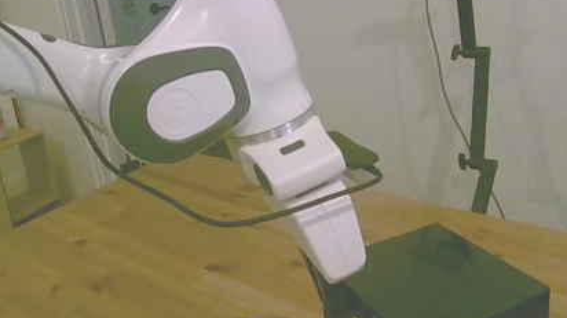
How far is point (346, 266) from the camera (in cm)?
42.2
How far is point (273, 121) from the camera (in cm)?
45.1
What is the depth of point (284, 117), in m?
0.452
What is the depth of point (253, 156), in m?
0.450
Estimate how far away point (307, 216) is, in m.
0.416
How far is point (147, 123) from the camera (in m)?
0.395
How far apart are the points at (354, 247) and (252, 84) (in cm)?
15.2
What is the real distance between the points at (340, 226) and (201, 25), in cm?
19.1
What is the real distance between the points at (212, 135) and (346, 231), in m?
0.128
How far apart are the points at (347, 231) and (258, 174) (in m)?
0.086
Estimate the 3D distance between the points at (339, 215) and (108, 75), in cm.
21.4
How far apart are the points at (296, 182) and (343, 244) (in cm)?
6.1
